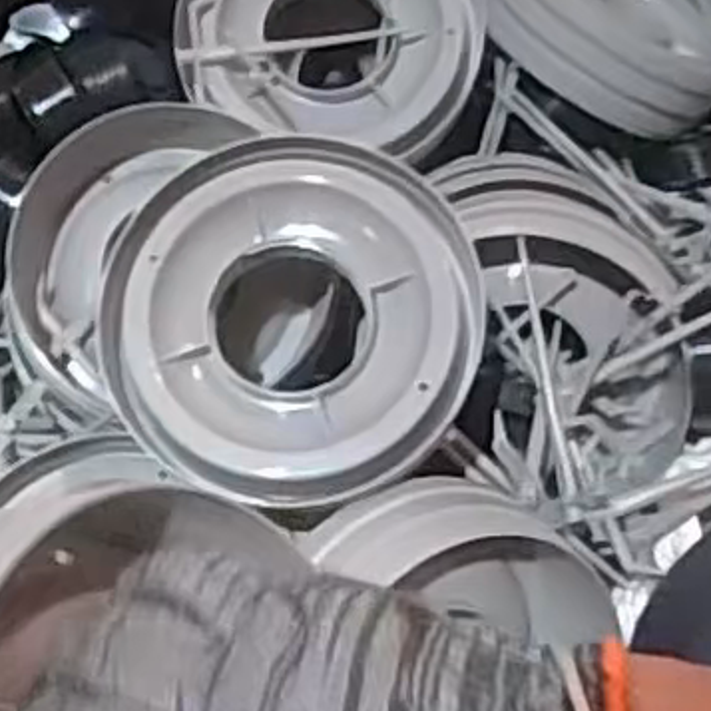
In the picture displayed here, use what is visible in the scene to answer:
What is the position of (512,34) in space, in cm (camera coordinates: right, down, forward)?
(8.9, -18.2, 74.1)

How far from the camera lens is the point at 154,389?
0.543 metres

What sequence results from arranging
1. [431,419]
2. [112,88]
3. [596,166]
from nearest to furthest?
[431,419] < [112,88] < [596,166]

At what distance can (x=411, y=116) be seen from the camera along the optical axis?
2.217 feet

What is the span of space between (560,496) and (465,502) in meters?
0.055

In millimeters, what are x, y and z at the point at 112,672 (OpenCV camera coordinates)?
(-55, 71, 296)

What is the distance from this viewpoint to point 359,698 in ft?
0.953

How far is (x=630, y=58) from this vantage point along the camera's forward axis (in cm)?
74.8

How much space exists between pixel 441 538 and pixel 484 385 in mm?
120

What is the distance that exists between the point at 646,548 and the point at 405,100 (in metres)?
0.252

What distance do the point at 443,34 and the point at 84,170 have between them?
19.6cm

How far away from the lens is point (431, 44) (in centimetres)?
67.1

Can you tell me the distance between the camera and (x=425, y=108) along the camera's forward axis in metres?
0.674

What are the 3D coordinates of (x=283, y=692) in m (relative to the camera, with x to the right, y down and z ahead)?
(-0.016, 0.073, 0.291)

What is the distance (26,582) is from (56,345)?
0.269m

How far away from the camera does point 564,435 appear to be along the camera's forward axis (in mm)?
582

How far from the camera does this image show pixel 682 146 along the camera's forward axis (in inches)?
31.17

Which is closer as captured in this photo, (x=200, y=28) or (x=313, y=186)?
(x=313, y=186)

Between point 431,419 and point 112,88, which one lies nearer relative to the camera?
point 431,419

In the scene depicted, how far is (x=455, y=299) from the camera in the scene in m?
0.545

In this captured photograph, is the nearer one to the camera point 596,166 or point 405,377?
point 405,377

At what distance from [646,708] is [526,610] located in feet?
0.950

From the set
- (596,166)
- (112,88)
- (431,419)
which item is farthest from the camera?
(596,166)
